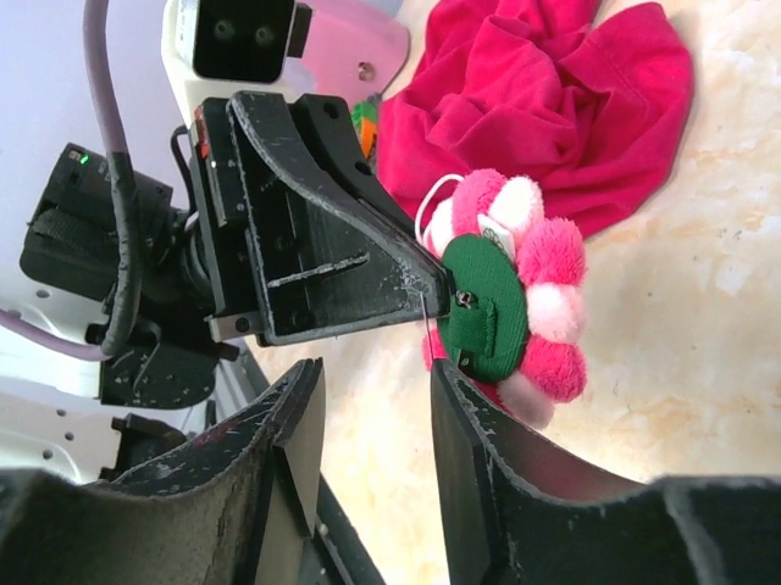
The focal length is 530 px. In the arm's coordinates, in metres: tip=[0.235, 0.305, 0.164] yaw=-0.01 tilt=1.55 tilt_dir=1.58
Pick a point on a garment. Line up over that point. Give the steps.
Garment: pixel (548, 98)
Going straight down, the gripper lands at: (656, 483)
Offset right in the image ≈ 0.038 m (measured in the arm's xy plane; from this camera angle, the point appears left of the landing spot)
Offset up in the image ≈ 0.180 m
Image right, in the arm's axes = (cos(yaw), sin(yaw)) = (cos(-0.01), sin(-0.01)) = (1.000, -0.010)
Image up, in the arm's axes = (-sin(yaw), cos(yaw)) = (0.010, 1.000)
Move = offset right × image right + offset up × image up = 0.038 × (1.000, -0.010) + 0.180 × (0.010, 1.000) = (0.040, 0.180) m
Goal = tip + move = (0.235, 0.305) + (0.040, 0.180) = (0.275, 0.485) m
Length of the move = √(0.040² + 0.180²) = 0.184 m
Already lined up (within 0.02 m)? 0.184 ≥ 0.02, so no
